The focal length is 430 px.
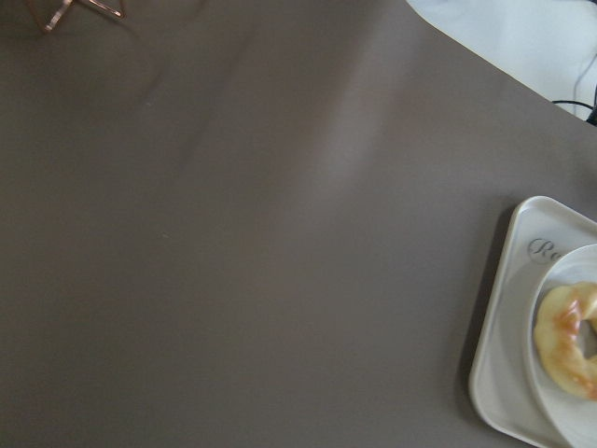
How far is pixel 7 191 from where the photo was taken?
0.985 feet

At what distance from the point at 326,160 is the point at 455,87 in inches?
6.30

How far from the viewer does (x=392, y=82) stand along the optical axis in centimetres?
40.3

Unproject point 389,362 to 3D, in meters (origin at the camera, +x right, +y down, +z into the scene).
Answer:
(0.073, 0.110, 0.350)

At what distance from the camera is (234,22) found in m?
0.371

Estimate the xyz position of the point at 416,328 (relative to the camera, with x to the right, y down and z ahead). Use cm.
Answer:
(9.8, 8.5, 36.2)

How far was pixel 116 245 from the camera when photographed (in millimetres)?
312

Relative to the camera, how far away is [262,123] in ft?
1.184

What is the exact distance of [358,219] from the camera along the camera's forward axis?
1.205 ft

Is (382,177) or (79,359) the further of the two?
(382,177)

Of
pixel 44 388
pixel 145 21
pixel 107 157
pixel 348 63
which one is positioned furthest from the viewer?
pixel 348 63

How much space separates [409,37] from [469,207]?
0.173 metres

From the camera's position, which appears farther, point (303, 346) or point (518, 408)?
point (518, 408)

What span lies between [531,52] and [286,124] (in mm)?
425

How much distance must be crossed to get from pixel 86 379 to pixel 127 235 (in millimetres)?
101

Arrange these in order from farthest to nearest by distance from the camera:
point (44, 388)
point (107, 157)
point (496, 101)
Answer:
point (496, 101), point (107, 157), point (44, 388)

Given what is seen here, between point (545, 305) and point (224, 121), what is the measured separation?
1.056 ft

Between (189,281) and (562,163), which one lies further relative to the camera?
(562,163)

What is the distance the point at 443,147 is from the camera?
0.405 metres

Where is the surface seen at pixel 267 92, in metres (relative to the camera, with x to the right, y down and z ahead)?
(-0.027, -0.113, 0.367)

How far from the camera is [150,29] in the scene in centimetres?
35.0

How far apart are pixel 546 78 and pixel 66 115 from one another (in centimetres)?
58.7

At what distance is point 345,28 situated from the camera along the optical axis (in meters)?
0.401
